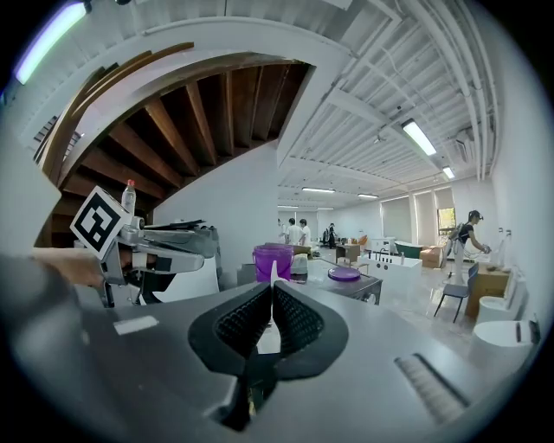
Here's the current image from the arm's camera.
What is the distance between the camera and pixel (228, 117)? Tell me briefly.
Answer: Along the camera's viewing axis, pixel (228, 117) is 0.97 m out.
Farther one, pixel (325, 136) or pixel (290, 111)? Tell me briefly.
Answer: Between pixel (325, 136) and pixel (290, 111), the more distant from the lens is pixel (325, 136).
Is pixel (229, 241) further back in the scene than pixel (281, 270)?
Answer: Yes.
Which is nearest the camera out of pixel (281, 138) and pixel (381, 258)? Tell me briefly.
Answer: In the depth comparison of pixel (281, 138) and pixel (381, 258), the closer one is pixel (281, 138).
how far is pixel (281, 270) from pixel (229, 241) in real life
Tell me briefly.
Answer: Measured point to point, pixel (229, 241) and pixel (281, 270) are 1.33 m apart.
